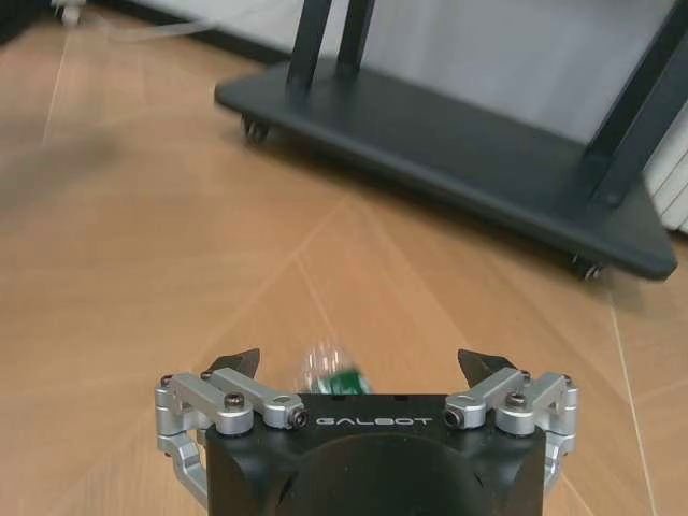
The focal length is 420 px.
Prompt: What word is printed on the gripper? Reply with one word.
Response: GALBOT

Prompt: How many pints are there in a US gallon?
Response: There are 8 pints in a US gallon.

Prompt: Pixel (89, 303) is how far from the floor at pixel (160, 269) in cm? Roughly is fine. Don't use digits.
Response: Eight centimetres

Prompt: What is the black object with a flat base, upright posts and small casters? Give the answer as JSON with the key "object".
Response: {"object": "wheeled stand"}

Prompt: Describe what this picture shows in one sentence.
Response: A robot gripper points toward a wood-look floor, with a clear and green object just beyond it and a black wheeled stand near the wall.

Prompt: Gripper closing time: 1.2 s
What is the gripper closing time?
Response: 1.2 seconds

